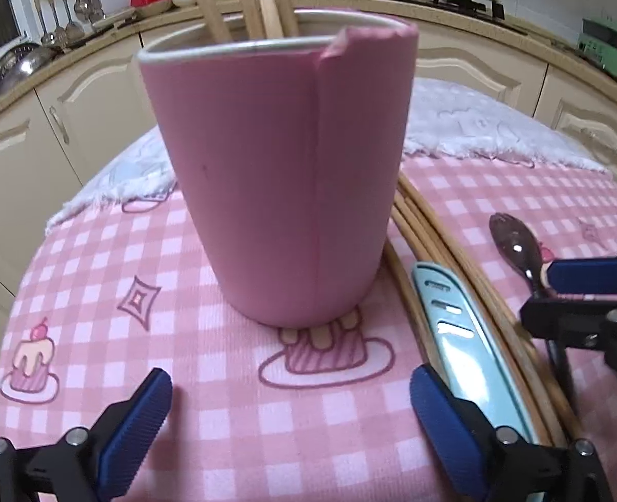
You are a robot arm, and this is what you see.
Comparing how far the surface at (492, 105) and the surface at (360, 476) are from the camera, the farther is the surface at (492, 105).
In camera coordinates, the pink cup @ (288, 187) has a depth of 0.075 m.
Along the camera's viewing axis, the surface at (260, 420) is 0.105 m out.
Looking through the camera, the surface at (349, 227) is about 0.091 m away.
